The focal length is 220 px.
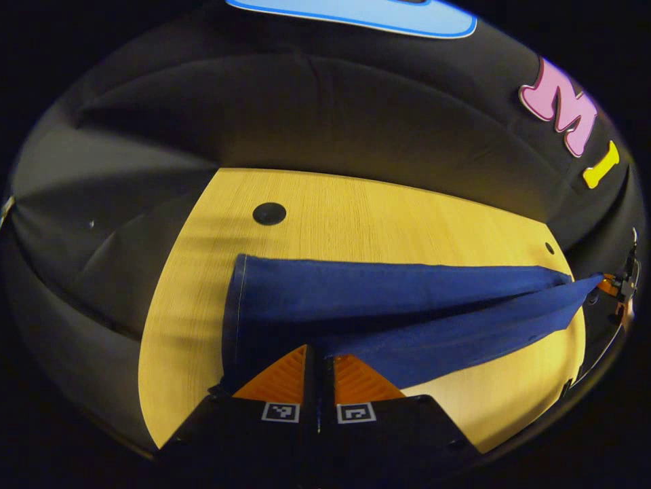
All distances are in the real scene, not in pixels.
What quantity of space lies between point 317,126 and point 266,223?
0.18 metres

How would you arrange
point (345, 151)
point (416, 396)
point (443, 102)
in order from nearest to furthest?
point (416, 396) < point (443, 102) < point (345, 151)

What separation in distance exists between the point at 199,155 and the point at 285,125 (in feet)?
0.61

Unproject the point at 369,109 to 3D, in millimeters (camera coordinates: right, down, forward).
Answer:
(59, -204, 233)

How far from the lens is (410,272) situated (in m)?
0.27

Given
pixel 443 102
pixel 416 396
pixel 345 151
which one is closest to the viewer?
pixel 416 396

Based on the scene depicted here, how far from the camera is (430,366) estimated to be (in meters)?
0.19

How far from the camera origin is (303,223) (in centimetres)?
30.9

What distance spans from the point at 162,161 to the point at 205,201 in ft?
0.53

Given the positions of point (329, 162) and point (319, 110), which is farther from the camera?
point (329, 162)

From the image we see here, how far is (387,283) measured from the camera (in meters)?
0.25

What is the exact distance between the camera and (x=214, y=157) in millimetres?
334

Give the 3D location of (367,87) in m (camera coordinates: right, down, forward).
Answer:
(0.053, -0.219, 0.196)

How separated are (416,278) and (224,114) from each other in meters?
0.38

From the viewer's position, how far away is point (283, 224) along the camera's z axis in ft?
1.00

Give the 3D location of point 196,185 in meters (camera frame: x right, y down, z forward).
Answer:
(-0.249, -0.131, 0.355)

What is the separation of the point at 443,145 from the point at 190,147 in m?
0.43

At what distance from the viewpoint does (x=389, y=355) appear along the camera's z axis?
19.6cm

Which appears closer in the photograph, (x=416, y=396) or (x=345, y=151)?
(x=416, y=396)

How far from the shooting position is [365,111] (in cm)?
23.7

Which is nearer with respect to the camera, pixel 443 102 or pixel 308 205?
pixel 443 102

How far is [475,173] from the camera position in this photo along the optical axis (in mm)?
316

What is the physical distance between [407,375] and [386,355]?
3.9 centimetres
